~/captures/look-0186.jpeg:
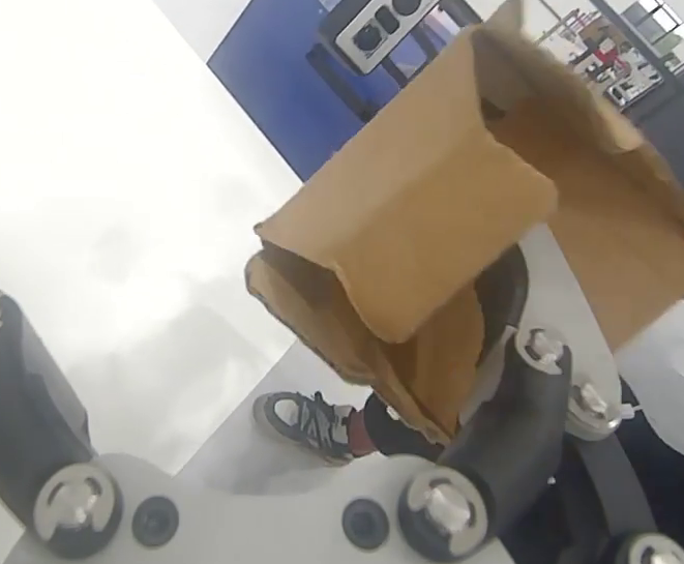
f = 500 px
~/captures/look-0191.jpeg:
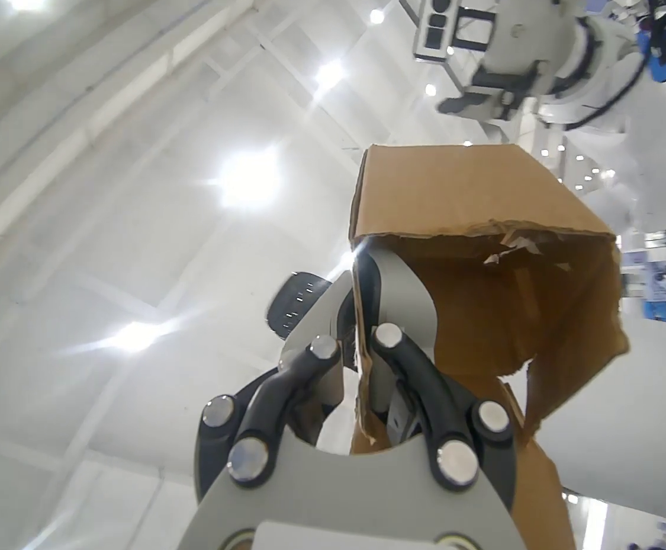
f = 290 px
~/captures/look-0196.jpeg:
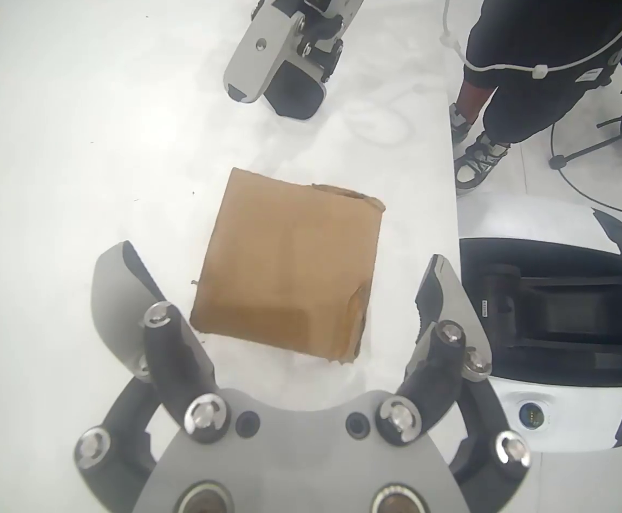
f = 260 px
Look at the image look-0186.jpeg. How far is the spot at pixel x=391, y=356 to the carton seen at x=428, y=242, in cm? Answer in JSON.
{"estimate_cm": 4.5}

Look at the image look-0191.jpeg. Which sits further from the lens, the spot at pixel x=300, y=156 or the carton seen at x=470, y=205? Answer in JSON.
{"estimate": "spot at pixel x=300, y=156"}

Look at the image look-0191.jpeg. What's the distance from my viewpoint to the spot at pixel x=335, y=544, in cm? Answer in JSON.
{"estimate_cm": 4.8}

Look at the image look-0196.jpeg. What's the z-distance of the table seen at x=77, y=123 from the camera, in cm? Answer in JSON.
{"estimate_cm": 22.2}

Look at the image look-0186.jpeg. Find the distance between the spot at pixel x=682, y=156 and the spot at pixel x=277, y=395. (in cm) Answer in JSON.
{"estimate_cm": 372.1}

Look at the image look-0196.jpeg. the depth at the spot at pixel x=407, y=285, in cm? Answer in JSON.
{"estimate_cm": 21.0}

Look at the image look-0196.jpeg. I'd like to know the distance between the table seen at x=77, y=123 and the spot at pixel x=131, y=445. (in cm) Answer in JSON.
{"estimate_cm": 29.4}

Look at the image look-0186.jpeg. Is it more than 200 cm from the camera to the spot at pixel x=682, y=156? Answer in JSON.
{"estimate": true}

